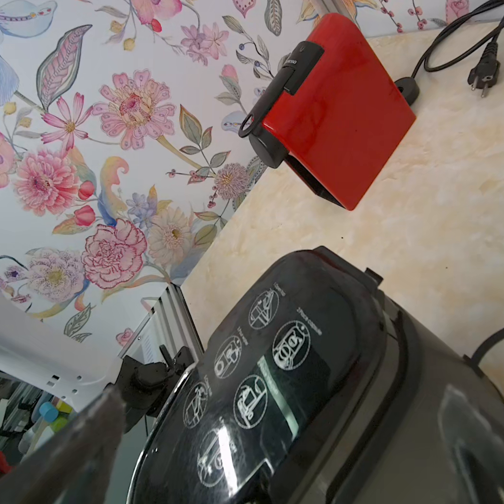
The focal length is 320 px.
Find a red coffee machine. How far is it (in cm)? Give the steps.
Pixel: (329, 115)
Edges: (278, 71), (393, 152)
Size in pixels = √((393 − 278)² + (152 − 71)²) = 141 px
Real size ≈ 21.3 cm
Depth = focal length × real size ÷ size in pixels = 320 × 21.3 ÷ 141 = 48.3 cm
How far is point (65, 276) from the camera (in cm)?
70.7
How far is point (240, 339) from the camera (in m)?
0.187
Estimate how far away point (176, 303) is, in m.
0.761
